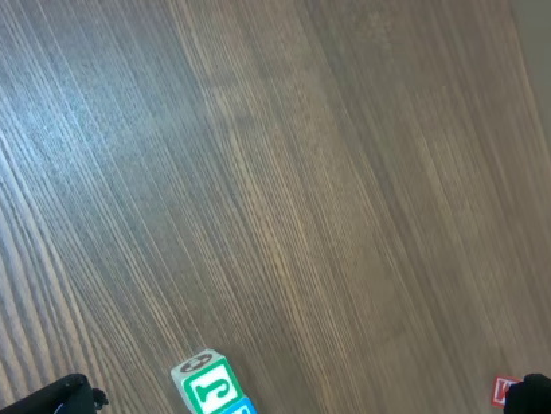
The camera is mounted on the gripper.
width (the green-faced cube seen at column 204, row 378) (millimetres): 32
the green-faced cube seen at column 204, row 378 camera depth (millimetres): 257
